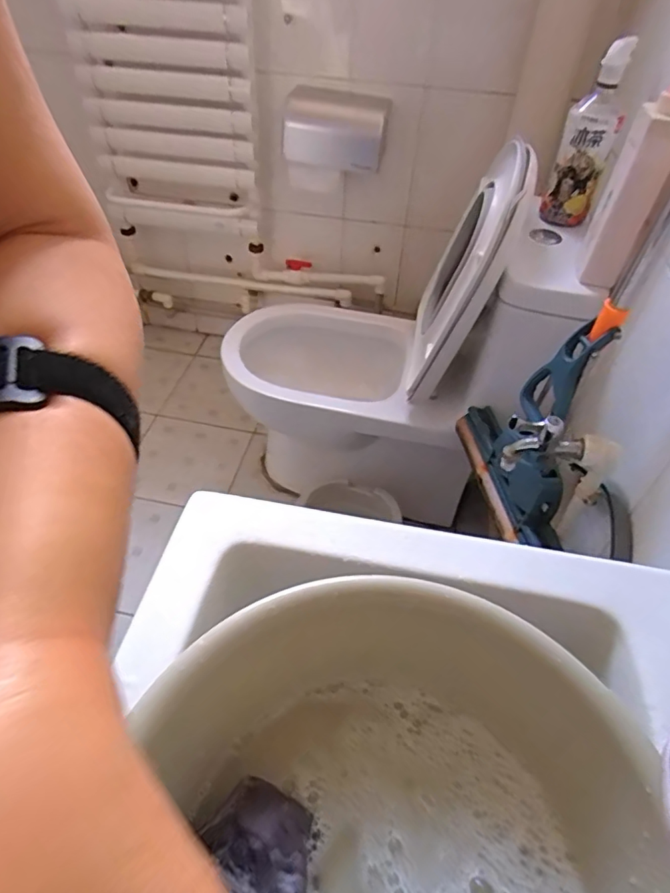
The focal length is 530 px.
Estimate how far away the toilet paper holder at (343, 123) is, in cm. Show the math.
Edges: (282, 120), (384, 137)
Real size: about 25.5 cm
Size in pixels = sqrt((384 - 282)^2 + (137 - 120)^2) = 103 px
Depth = focal length * real size / size in pixels = 530 * 25.5 / 103 = 131.2 cm
